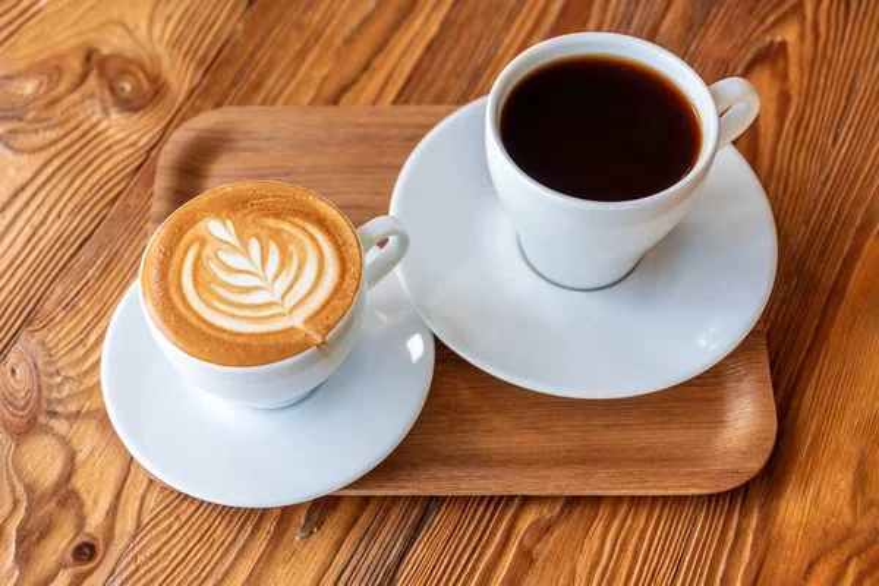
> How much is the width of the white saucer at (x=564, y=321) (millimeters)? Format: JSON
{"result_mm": 150}
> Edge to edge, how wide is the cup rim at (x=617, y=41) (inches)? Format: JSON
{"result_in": 3.6}
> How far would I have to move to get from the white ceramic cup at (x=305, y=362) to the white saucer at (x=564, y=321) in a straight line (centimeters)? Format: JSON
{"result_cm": 11.8}
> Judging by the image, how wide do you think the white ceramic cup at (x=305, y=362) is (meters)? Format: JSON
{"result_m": 0.095}
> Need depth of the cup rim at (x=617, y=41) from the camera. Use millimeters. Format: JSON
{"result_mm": 582}
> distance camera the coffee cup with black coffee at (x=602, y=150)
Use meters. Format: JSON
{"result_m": 0.569}
